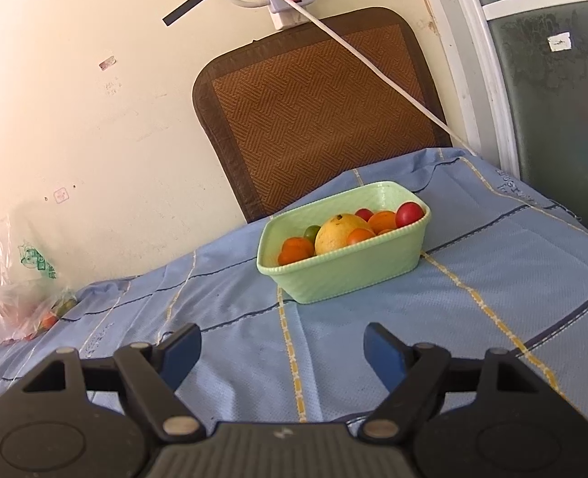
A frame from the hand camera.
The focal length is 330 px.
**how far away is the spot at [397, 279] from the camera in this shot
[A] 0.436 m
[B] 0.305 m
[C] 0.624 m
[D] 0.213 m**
B

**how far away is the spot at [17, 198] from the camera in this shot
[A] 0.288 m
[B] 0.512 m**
B

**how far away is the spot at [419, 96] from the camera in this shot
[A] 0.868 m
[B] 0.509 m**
B

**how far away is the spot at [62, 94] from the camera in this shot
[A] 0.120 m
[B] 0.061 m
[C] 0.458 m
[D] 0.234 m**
C

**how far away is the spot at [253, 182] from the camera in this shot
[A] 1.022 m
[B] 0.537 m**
B

